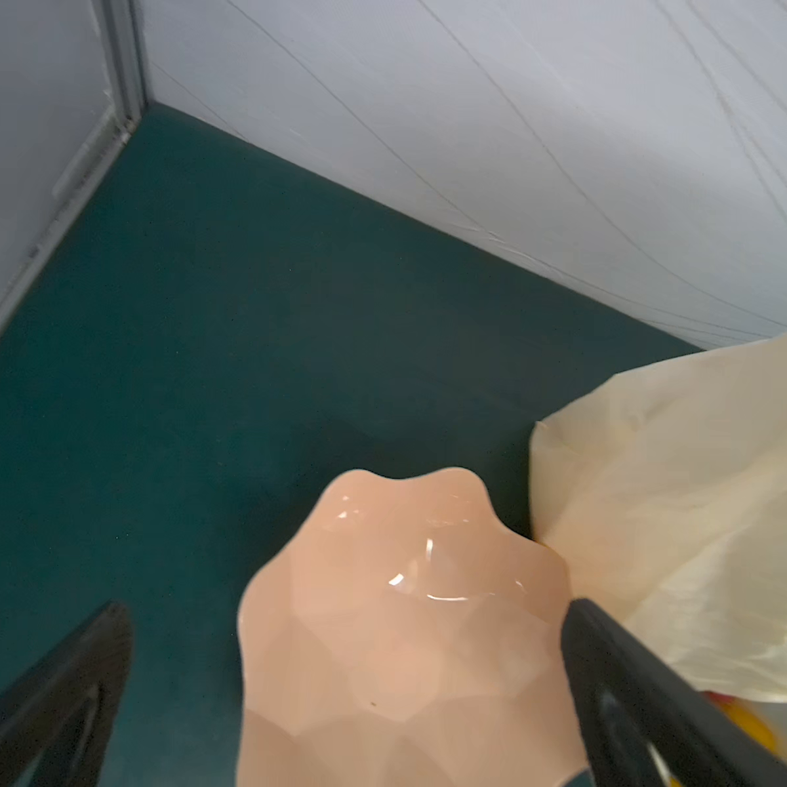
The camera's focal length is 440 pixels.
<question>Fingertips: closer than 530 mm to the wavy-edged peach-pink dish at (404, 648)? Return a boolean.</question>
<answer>true</answer>
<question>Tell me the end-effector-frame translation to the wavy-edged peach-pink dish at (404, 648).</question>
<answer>46 mm to the right, 232 mm down, 157 mm forward</answer>
